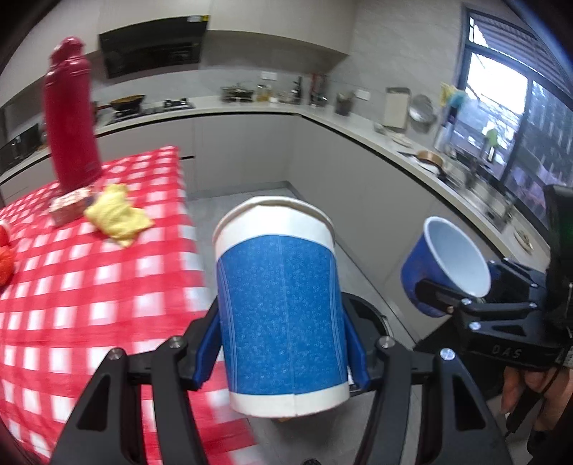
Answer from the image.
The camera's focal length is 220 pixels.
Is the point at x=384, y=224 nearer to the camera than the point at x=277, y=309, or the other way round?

the point at x=277, y=309

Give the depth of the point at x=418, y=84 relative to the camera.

41.6 inches

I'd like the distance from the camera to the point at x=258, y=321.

3.0 inches

